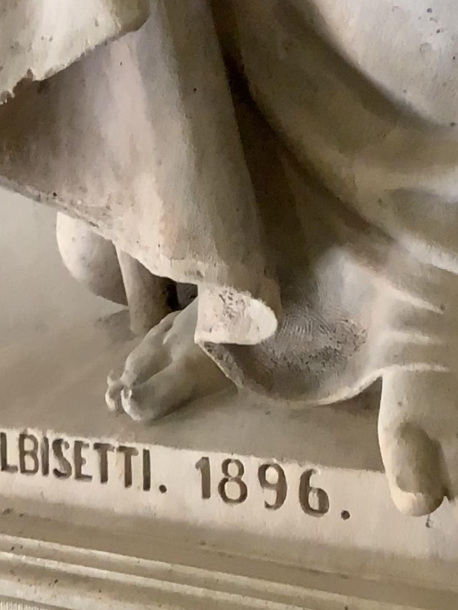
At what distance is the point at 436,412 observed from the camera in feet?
3.38

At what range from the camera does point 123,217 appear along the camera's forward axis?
3.67 feet

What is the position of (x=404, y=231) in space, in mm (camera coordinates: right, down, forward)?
(198, -83, 1100)

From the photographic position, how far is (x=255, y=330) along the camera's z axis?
1.12 meters

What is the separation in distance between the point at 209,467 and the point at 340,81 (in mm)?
484

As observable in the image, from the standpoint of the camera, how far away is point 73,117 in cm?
114

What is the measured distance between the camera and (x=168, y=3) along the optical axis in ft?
3.34

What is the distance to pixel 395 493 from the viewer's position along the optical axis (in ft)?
3.29

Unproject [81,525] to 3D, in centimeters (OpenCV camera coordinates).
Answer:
(-20, 29, 128)

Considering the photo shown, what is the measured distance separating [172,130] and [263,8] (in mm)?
215

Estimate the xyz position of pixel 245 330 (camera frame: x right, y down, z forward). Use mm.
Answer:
(19, 30, 1121)

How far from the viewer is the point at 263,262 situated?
1090 millimetres

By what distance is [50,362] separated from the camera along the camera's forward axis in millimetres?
1475

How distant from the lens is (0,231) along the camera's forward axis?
2319 mm
